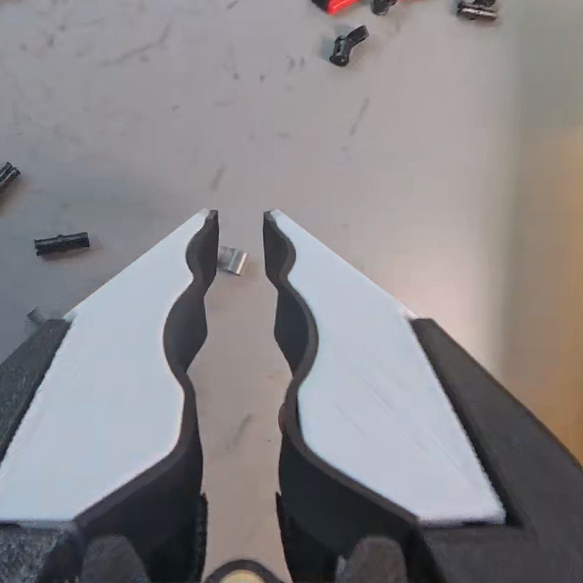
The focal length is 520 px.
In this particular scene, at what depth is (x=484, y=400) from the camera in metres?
0.083

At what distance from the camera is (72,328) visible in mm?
90

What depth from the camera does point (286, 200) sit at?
183 mm

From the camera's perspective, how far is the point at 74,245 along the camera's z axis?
0.155 m

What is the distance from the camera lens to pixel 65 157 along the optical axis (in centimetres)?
15.8

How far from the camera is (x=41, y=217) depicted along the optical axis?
15.6 centimetres

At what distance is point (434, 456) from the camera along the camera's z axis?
0.241 ft

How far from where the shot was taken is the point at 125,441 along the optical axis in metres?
0.071

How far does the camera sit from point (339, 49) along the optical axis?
184mm
